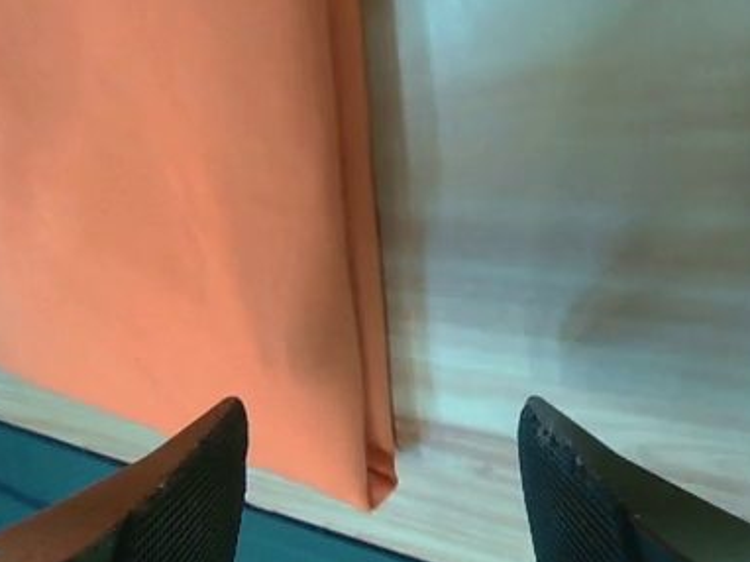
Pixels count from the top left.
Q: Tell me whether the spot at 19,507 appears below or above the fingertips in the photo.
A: below
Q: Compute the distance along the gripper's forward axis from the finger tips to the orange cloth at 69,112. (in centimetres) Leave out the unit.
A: 5.1
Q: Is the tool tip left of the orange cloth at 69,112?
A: no
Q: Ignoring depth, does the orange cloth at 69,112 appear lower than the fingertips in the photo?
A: no
